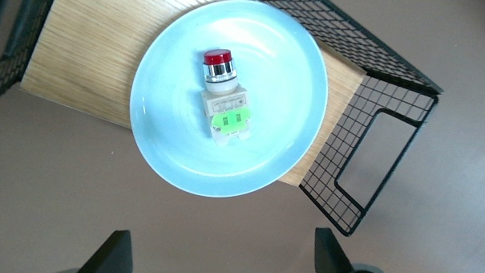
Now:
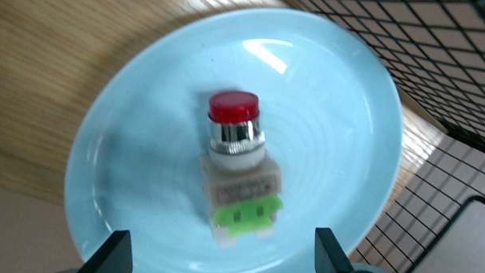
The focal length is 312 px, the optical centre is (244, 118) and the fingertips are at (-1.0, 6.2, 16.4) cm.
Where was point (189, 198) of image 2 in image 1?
[197, 120]
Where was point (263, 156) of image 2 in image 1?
[237, 85]
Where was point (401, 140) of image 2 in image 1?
[326, 75]
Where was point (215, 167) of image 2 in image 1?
[209, 92]
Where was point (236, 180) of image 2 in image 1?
[222, 97]
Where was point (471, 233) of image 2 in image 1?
[377, 131]
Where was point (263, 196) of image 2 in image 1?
[239, 107]
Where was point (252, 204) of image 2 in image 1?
[233, 112]
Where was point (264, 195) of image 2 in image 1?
[239, 107]
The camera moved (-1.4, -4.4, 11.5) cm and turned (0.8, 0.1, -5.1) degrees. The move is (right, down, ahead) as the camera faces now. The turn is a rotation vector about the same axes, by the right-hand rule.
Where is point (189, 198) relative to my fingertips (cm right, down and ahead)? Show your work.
In image 1: (197, 120)
Lens distortion: small
Corrected for the turn = (197, 120) rotated by (-0.8, -0.1, 5.1) degrees = (196, 120)
Disparity in y = 120 - 198 = -78 px
Pixels from centre = 120 - 118 = 2 px
Depth = (focal length · move down - pixels from centre · move ahead) / disparity = (312 · (-4.4) - 2 · 11.5) / (-78) = (-1372.8 - 23) / (-78) = -1395.8 / (-78) = 17.9 cm
Right of the camera = (x - centre x) · depth / focal length = (189 - 244) · 17.9 / 312 = -3.2 cm
Down from the camera = (y - centre y) · depth / focal length = (198 - 118) · 17.9 / 312 = 4.6 cm
From the fingertips = (right, down, depth) - fingertips = (-3.2, 4.6, 17.9) - (-1.0, 6.2, 16.4) = (-2.2, -1.6, 1.5) cm
Would closing now pinch that exact spot? no
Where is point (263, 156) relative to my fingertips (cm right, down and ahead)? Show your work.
In image 1: (237, 85)
Lens distortion: small
Corrected for the turn = (237, 85) rotated by (-0.8, -0.1, 5.1) degrees = (239, 89)
Disparity in y = 89 - 156 = -67 px
Pixels from centre = 89 - 118 = -29 px
Depth = (focal length · move down - pixels from centre · move ahead) / disparity = (312 · (-4.4) - (-29) · 11.5) / (-67) = (-1372.8 - (-333.5)) / (-67) = -1039.3 / (-67) = 15.5 cm
Right of the camera = (x - centre x) · depth / focal length = (263 - 244) · 15.5 / 312 = 0.9 cm
Down from the camera = (y - centre y) · depth / focal length = (156 - 118) · 15.5 / 312 = 1.9 cm
From the fingertips = (right, down, depth) - fingertips = (0.9, 1.9, 15.5) - (-1.0, 6.2, 16.4) = (1.9, -4.3, -0.9) cm
Would closing now pinch that exact spot? no
